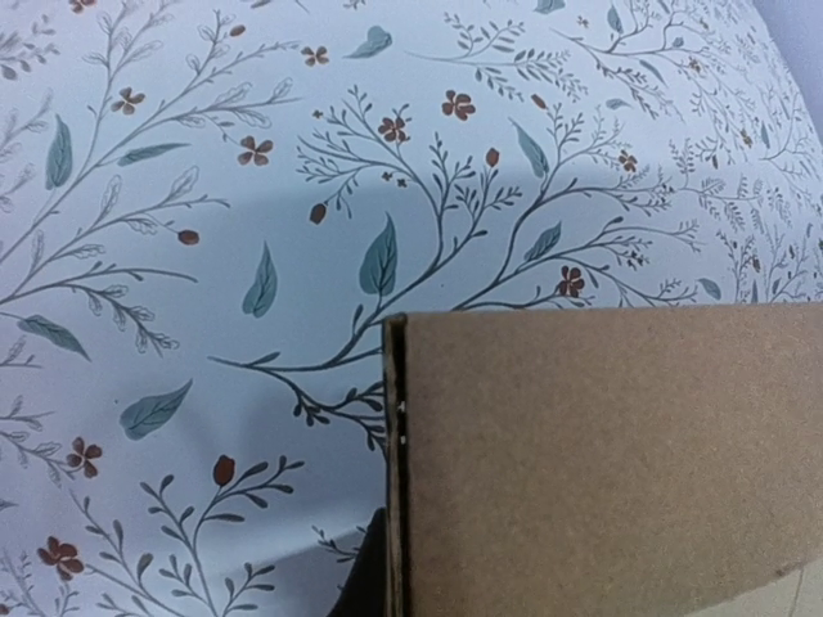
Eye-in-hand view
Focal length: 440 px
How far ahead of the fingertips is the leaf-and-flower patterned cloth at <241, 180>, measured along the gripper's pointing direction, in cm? 9.7 cm.
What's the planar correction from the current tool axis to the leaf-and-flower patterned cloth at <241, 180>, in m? Left: 0.064 m and up: 0.064 m.
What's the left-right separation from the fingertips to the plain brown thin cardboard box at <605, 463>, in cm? Right: 2.7 cm.
